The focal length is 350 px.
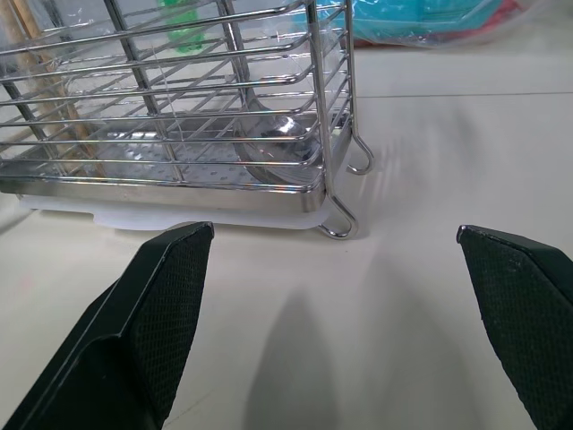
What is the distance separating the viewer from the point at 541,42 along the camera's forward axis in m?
0.326

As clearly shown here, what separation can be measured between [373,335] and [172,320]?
0.072 m

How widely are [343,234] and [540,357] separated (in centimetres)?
9.7

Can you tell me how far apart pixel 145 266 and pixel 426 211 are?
134mm

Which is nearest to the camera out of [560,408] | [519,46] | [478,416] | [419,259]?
[560,408]

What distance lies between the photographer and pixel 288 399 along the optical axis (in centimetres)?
10.5

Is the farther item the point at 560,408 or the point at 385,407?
the point at 385,407

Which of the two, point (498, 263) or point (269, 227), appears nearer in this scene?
point (498, 263)

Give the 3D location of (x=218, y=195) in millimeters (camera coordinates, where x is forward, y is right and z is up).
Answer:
(163, -29, 9)

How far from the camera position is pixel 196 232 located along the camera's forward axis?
9.0 centimetres

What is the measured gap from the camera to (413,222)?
0.522 ft

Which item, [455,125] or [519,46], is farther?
[519,46]

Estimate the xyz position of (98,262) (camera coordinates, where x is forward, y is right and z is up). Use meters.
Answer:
(0.173, -0.092, -0.024)

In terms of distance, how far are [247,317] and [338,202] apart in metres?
0.065

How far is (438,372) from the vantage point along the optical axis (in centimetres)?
10.2

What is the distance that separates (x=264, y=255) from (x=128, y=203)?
8.8cm

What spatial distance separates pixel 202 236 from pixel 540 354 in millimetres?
79

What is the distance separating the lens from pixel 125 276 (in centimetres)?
6.8

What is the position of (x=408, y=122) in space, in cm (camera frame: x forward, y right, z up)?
(24.3, 8.7, 6.4)

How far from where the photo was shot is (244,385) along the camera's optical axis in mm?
109

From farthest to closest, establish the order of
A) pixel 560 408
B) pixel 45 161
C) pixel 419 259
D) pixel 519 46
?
pixel 519 46, pixel 45 161, pixel 419 259, pixel 560 408

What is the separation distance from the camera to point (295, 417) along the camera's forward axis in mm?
100

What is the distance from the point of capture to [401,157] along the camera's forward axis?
20.9 cm
